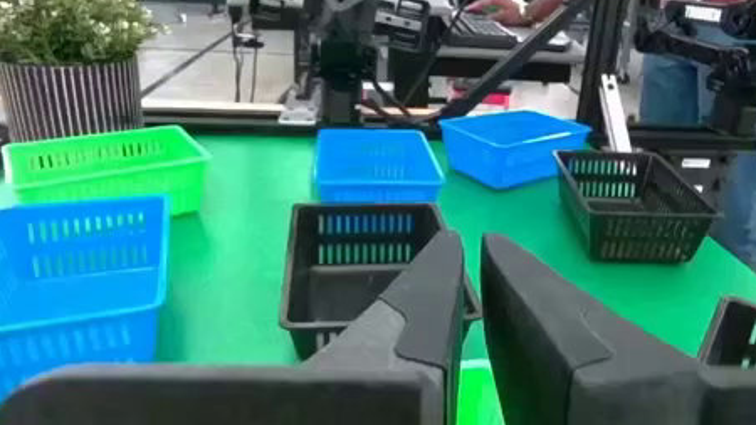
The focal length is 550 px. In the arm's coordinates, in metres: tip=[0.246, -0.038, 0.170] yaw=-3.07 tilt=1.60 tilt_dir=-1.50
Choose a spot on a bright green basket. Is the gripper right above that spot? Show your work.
Bright green basket: at (476, 392)
Going straight down, the gripper lands: below the image
Gap right in the image ~ 0.023 m
Gap up in the image ~ 0.105 m
Image right, in the arm's axes = (cos(yaw), sin(yaw)) = (cos(-3.07), sin(-3.07)) = (-0.997, -0.072)
Image up, in the arm's axes = (-sin(yaw), cos(yaw)) = (0.072, -0.997)
Move = gap right * image right + gap up * image up = 0.023 * (-0.997, -0.072) + 0.105 * (0.072, -0.997) = (-0.015, -0.106) m
Target = tip + move = (0.246, -0.038) + (-0.015, -0.106) = (0.231, -0.144) m
Length of the move = sqrt((-0.015)**2 + (-0.106)**2) = 0.107 m
Lined up (within 0.02 m)? 0.107 >= 0.02, so no
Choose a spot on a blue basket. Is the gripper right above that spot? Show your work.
Blue basket: at (47, 299)
Going straight down, the gripper lands: below the image
Gap right in the image ~ -0.249 m
Gap up in the image ~ 0.215 m
Image right, in the arm's axes = (cos(yaw), sin(yaw)) = (cos(-3.07), sin(-3.07)) = (-0.997, -0.072)
Image up, in the arm's axes = (-sin(yaw), cos(yaw)) = (0.072, -0.997)
Move = gap right * image right + gap up * image up = -0.249 * (-0.997, -0.072) + 0.215 * (0.072, -0.997) = (0.264, -0.196) m
Target = tip + move = (0.246, -0.038) + (0.264, -0.196) = (0.510, -0.234) m
Length of the move = sqrt(0.264**2 + (-0.196)**2) = 0.329 m
Lined up (within 0.02 m)? 0.329 >= 0.02, so no
